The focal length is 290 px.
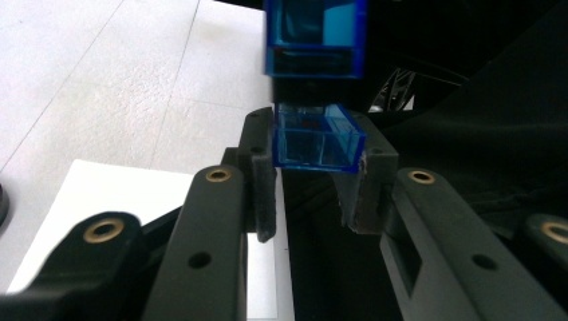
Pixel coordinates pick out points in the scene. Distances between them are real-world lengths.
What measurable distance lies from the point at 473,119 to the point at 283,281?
0.805ft

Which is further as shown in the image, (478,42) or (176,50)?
(176,50)

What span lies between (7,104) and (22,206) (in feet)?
0.338

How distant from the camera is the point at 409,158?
0.312m

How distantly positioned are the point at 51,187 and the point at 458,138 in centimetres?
34.0

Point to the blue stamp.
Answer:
[315, 35]

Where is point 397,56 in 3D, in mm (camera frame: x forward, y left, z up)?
(339, -132, 122)

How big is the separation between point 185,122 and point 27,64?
6.06 inches

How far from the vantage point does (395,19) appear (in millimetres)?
299

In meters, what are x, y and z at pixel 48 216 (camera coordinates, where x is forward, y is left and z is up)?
(0.186, 0.152, -0.036)

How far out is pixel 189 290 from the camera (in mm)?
47

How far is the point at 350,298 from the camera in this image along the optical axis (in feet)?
0.675

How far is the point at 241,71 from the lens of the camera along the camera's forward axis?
35.0 cm

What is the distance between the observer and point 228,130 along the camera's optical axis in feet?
0.915

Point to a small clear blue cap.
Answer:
[319,130]

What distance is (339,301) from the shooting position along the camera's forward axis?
0.664 ft

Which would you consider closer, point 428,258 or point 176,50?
point 428,258

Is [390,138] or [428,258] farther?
[390,138]

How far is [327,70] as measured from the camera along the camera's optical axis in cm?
6.8
